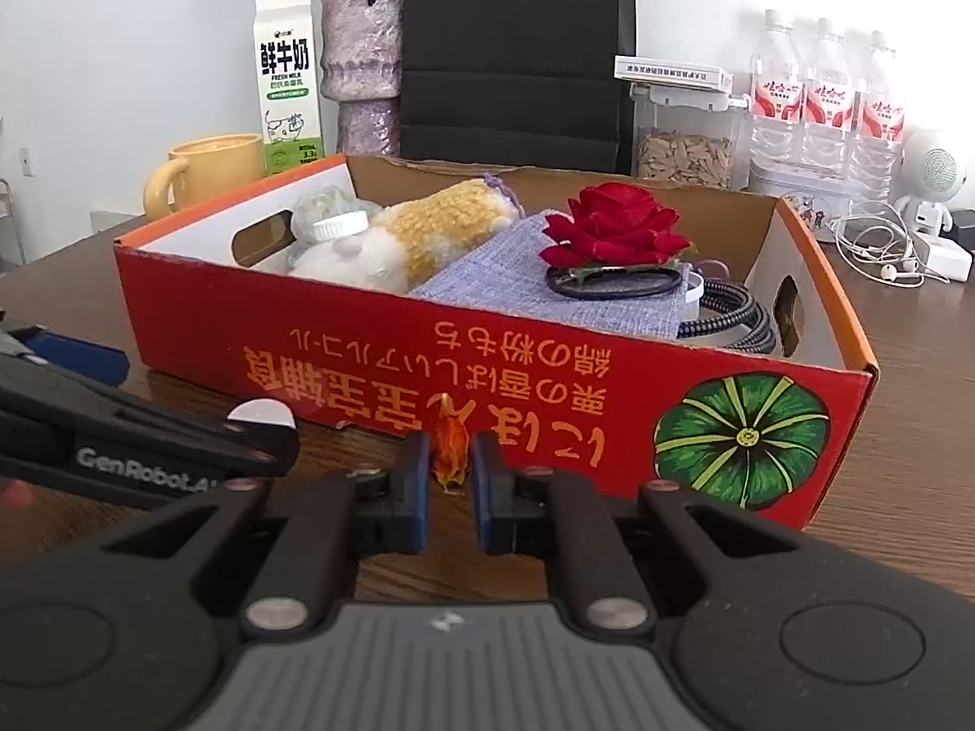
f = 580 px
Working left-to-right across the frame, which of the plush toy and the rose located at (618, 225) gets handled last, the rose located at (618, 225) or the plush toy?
The rose
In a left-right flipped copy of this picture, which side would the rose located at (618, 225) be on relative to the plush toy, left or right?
Left
